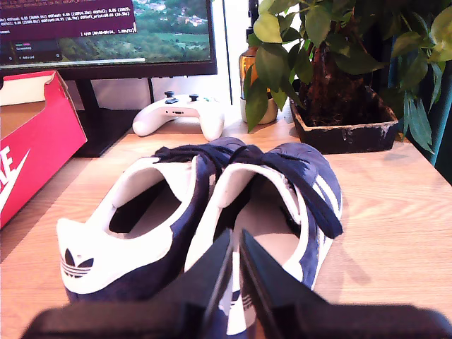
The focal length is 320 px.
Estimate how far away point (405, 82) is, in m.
0.37
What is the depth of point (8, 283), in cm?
29.0
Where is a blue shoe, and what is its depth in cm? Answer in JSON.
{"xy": [121, 256], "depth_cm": 20.2}
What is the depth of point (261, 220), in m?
0.29
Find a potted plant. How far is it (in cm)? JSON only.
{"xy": [323, 59], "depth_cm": 44.2}
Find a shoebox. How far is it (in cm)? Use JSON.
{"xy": [41, 131], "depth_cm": 40.9}
